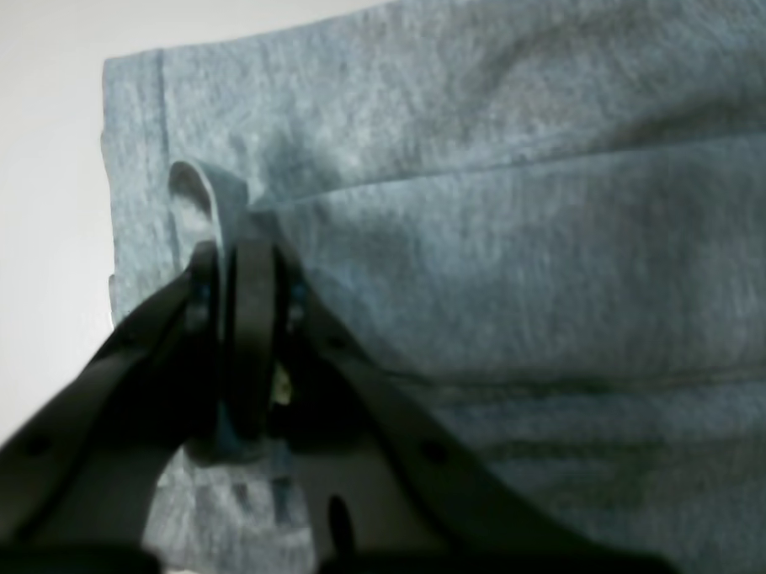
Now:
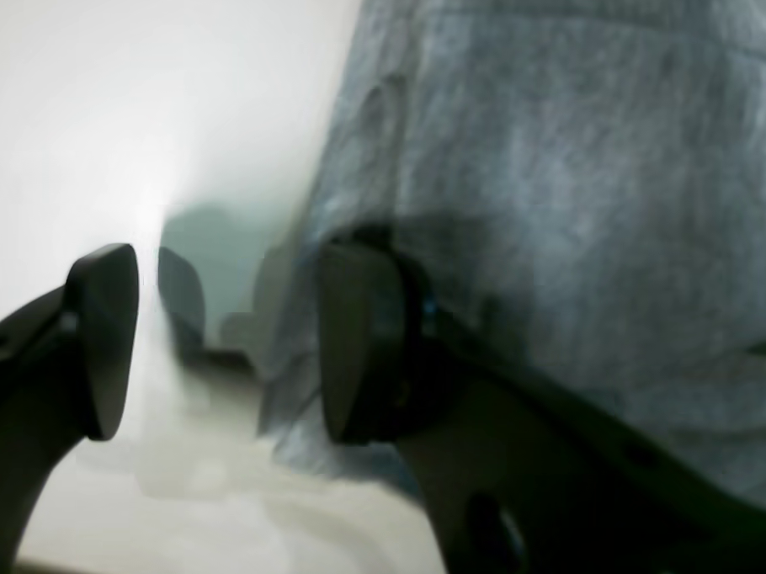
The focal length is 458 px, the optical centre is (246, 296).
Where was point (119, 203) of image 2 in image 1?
out of view
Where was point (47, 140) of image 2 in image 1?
out of view
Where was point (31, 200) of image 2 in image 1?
out of view
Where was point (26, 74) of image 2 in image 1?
out of view
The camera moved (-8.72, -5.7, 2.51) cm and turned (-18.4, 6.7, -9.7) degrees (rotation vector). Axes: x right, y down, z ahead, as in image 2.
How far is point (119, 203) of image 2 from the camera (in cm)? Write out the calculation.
Same point in image 1: out of view, so can't triangulate
Estimated depth ~ 13.4 cm
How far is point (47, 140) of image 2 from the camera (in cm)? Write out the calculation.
Same point in image 1: out of view, so can't triangulate
Estimated depth ~ 13.1 cm
